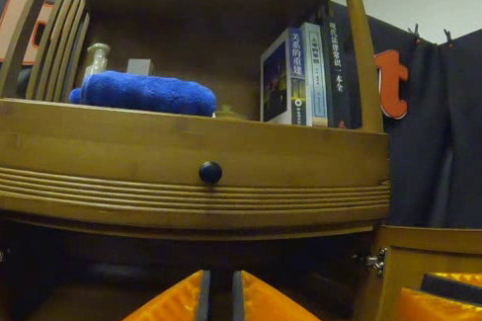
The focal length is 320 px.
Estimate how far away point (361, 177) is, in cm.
39.1
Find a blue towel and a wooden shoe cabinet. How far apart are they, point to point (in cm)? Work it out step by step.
Blue towel: pixel (144, 92), depth ≈ 39.0 cm
Wooden shoe cabinet: pixel (184, 185), depth ≈ 33.9 cm
Offset across the image ≈ 13.5 cm
Depth offset = 39.0 - 33.9 = 5.1 cm
Total distance = sqrt(offset across the image^2 + depth offset^2) = sqrt(13.5^2 + 5.1^2) = 14.4 cm
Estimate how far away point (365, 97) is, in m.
0.469
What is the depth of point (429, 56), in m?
1.004
